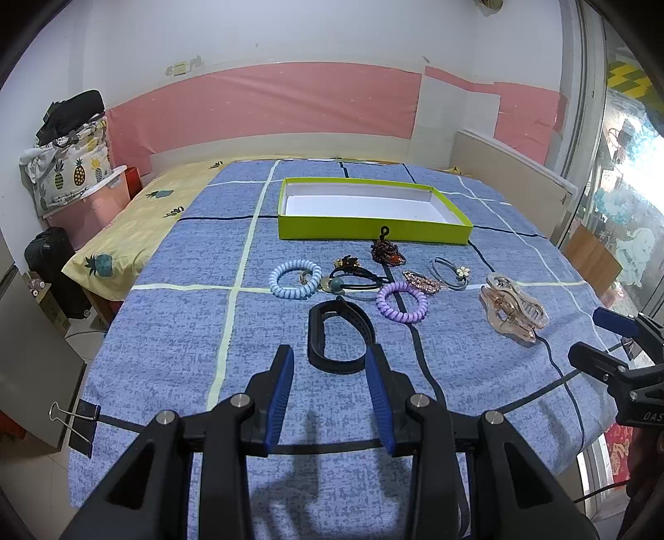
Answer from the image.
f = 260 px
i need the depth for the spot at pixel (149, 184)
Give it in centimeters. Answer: 117.2 cm.
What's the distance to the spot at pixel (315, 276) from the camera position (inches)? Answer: 9.9 in.
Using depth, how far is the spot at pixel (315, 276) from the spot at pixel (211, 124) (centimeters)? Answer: 155.0 cm.
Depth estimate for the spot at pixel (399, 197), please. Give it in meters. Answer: 0.442 m.
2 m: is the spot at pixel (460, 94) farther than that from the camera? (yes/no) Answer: No.
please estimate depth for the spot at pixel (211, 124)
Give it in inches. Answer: 48.1 in.
